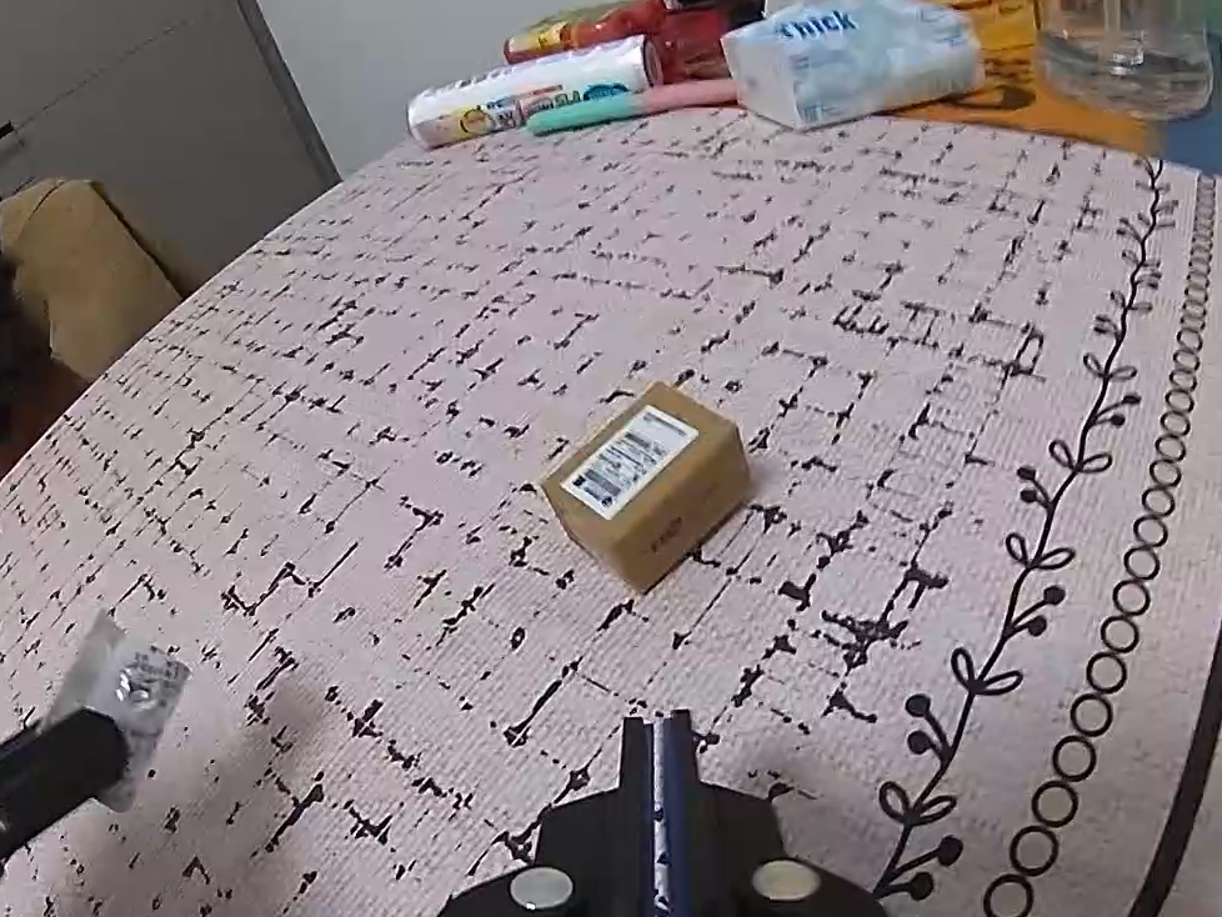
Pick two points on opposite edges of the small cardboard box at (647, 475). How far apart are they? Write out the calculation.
Physical size: about 3.9 cm
Endpoints: (602, 428), (704, 535)
Apparent size = sqrt((704 - 602)^2 + (535 - 428)^2) = 148 px
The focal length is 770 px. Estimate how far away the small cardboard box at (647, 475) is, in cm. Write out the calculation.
Depth = focal length * physical size / apparent size = 770 * 3.9 / 148 = 20.3 cm
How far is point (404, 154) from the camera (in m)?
0.574
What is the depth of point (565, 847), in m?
0.088
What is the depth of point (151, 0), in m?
1.138
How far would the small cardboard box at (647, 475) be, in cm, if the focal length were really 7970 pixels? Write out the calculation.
Depth = focal length * physical size / apparent size = 7970 * 3.9 / 148 = 210.0 cm
